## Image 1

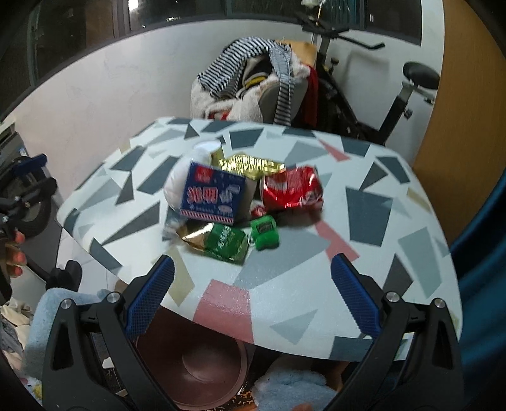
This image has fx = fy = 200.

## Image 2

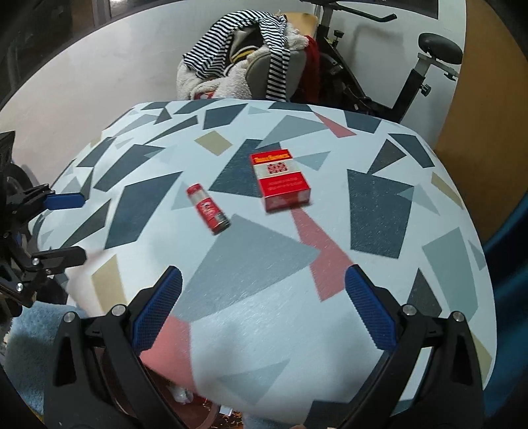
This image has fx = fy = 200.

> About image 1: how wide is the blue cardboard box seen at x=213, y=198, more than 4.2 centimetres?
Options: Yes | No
Yes
